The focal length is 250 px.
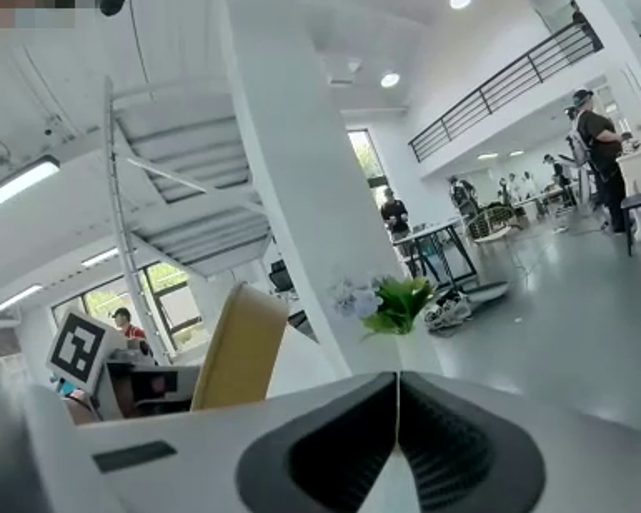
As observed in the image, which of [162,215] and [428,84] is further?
[428,84]

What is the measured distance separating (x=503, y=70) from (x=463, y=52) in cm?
110.7

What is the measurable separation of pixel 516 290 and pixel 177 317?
555.8cm

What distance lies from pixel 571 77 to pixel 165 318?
28.434ft

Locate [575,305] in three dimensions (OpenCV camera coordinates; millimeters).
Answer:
(1543, 336, 1037)

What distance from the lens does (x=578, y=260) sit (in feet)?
4.755

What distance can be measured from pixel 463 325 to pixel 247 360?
73.96 inches

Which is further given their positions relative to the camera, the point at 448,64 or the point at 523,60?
the point at 448,64

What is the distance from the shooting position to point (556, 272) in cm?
153.1

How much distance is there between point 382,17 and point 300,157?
5389 millimetres

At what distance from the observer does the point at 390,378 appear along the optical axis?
95 millimetres

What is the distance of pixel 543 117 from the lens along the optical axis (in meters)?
3.245

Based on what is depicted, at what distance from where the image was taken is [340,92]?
534.9 centimetres

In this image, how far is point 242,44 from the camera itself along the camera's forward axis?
0.603m

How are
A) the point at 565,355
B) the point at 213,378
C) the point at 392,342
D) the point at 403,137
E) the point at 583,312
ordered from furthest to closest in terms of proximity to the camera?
the point at 403,137, the point at 583,312, the point at 565,355, the point at 392,342, the point at 213,378

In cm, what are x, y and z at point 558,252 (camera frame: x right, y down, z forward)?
(239.5, -2.6, 183.2)

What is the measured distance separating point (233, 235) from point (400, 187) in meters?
5.500

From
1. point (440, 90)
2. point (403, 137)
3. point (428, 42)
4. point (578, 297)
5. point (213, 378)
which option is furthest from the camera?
point (403, 137)

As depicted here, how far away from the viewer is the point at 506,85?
3.538m

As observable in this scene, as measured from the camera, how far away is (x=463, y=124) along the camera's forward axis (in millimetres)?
4799

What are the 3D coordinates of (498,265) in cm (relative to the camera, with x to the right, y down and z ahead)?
(203.0, 12.3, 242.3)

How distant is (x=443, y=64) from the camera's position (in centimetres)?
451.2
